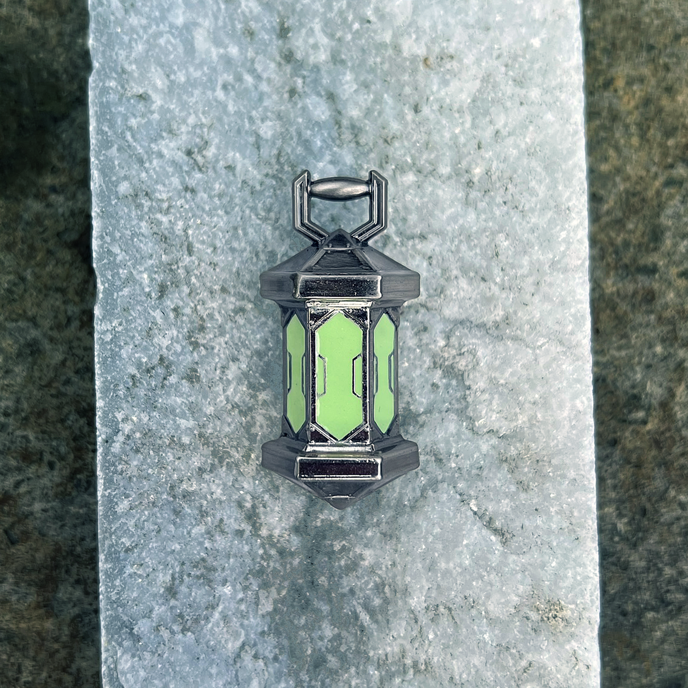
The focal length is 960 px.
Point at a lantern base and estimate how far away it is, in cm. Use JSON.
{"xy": [341, 466], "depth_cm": 14.2}
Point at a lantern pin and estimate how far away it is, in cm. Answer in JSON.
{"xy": [340, 352], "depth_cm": 14.1}
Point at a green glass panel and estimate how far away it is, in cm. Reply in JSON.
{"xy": [338, 375], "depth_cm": 14.2}
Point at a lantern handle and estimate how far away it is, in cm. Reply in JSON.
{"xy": [340, 194], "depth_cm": 14.4}
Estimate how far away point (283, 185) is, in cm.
15.9
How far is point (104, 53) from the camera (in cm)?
15.6
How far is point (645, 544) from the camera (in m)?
0.189
